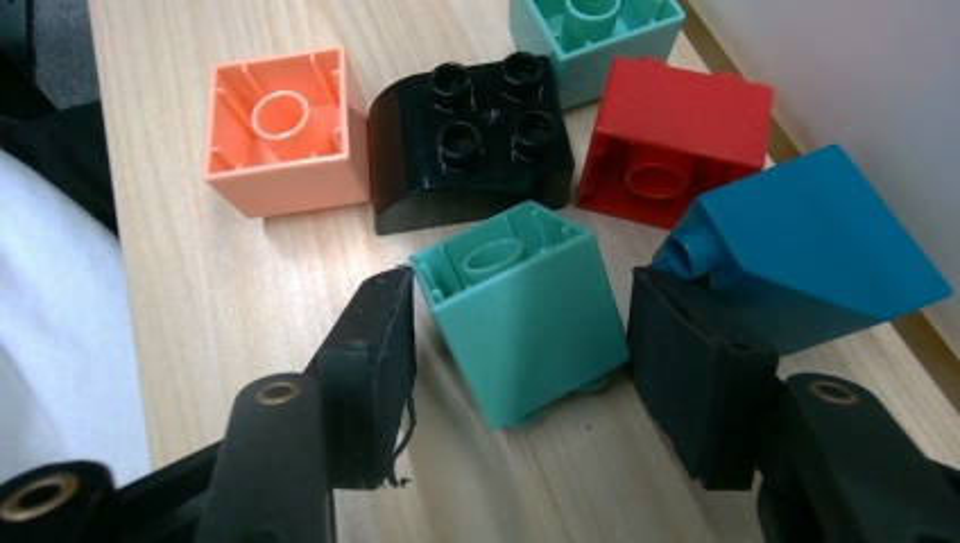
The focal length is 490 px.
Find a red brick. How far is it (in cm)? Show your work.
Pixel: (675, 136)
Opposite edges: (593, 125), (762, 167)
Size in the image = sqrt((762 - 593)^2 + (167 - 125)^2) = 174 px
Physical size: about 3.2 cm
Distance from the camera = focal length * physical size / size in the image = 490 * 3.2 / 174 = 9.0 cm
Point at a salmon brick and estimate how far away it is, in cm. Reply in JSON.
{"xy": [281, 130], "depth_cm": 11.6}
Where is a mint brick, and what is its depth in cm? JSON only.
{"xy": [594, 35], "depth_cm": 11.9}
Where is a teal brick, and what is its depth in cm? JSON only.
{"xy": [533, 340], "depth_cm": 8.2}
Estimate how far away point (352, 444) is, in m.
0.069
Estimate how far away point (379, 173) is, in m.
0.116
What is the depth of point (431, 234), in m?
0.122
